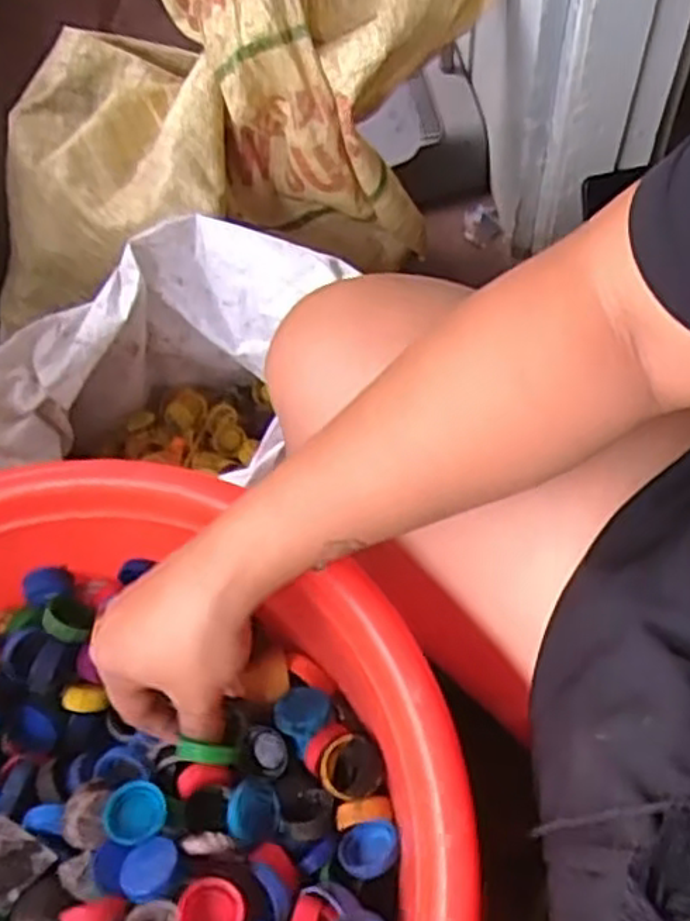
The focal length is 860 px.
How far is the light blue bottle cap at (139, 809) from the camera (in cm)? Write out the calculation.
Opposite edges: (134, 780), (134, 846)
Real size ≈ 3.5 cm
Apparent size = 846 - 780 = 66 px
Distance from the camera = focal length * real size / apparent size = 860 * 3.5 / 66 = 45.6 cm
